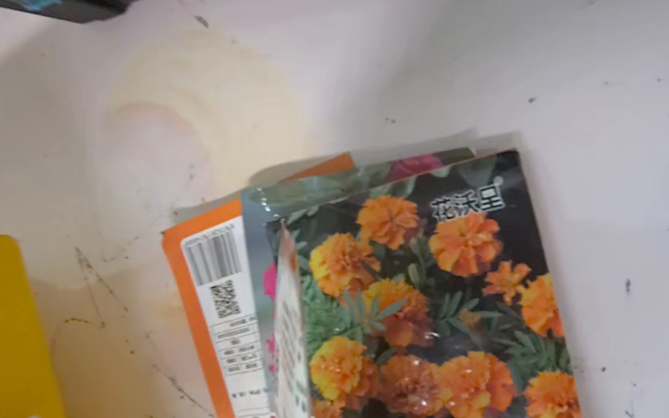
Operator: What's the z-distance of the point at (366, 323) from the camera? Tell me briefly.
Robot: It's roughly 8.6 inches from the lens.
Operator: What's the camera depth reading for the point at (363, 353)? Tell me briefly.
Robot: Its depth is about 8.6 inches.
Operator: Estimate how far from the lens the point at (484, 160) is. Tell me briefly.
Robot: Approximately 7.7 inches.
